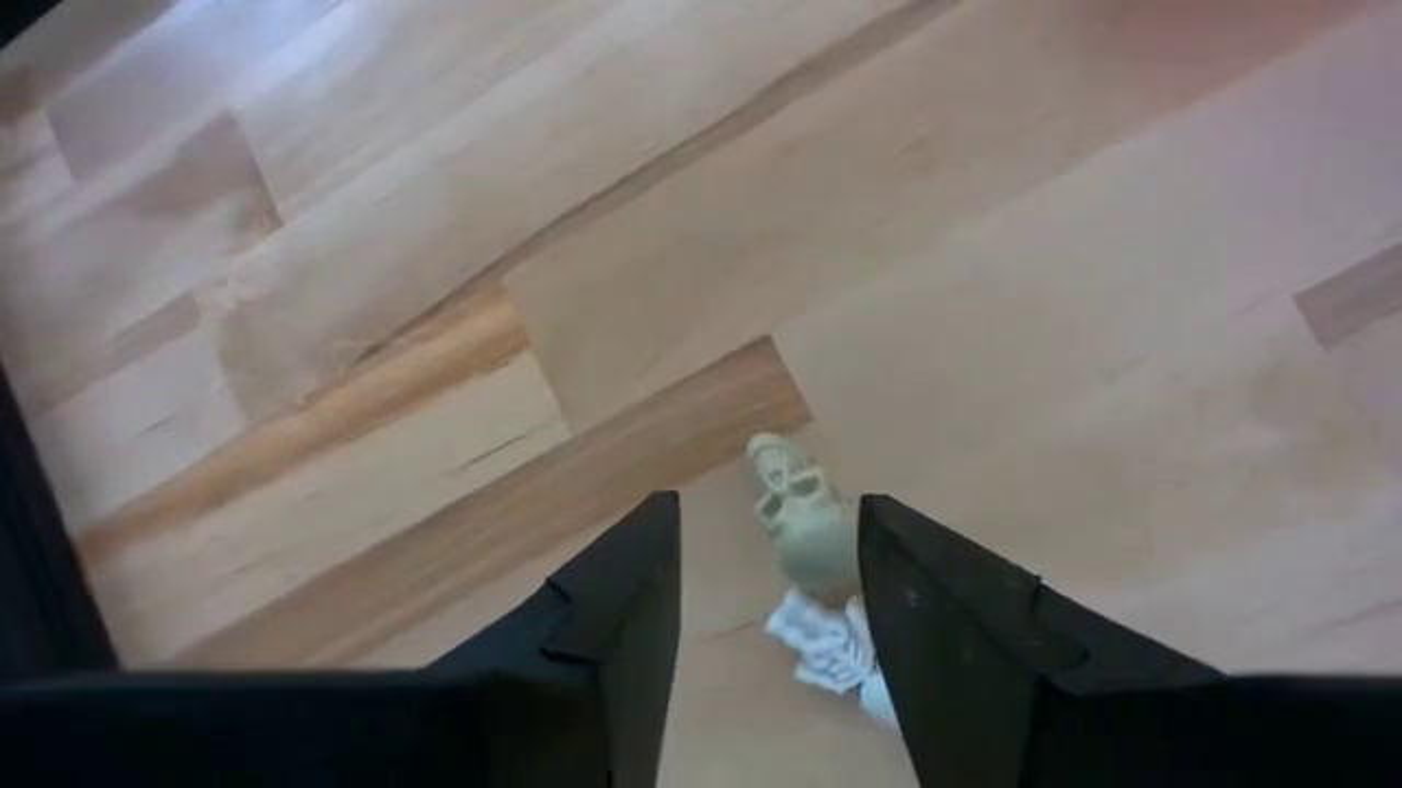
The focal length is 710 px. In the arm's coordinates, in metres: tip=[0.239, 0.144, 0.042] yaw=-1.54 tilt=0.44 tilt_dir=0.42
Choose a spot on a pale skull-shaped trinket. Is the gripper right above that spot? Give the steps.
Pale skull-shaped trinket: pixel (805, 522)
Spot straight below the gripper: (791, 502)
Offset right in the image ≈ 0.003 m
Offset up in the image ≈ -0.004 m
Image right, in the arm's axes = (cos(yaw), sin(yaw)) = (cos(-1.54), sin(-1.54)) = (0.031, -1.000)
Image up, in the arm's axes = (-sin(yaw), cos(yaw)) = (1.000, 0.031)
Move = offset right * image right + offset up * image up = 0.003 * (0.031, -1.000) + (-0.004) * (1.000, 0.031) = (-0.004, -0.003) m
Goal = tip + move = (0.239, 0.144) + (-0.004, -0.003) = (0.235, 0.141) m
Distance to move = sqrt((-0.004)^2 + (-0.003)^2) = 0.005 m
Lined up (within 0.02 m)? 0.005 < 0.02, so yes
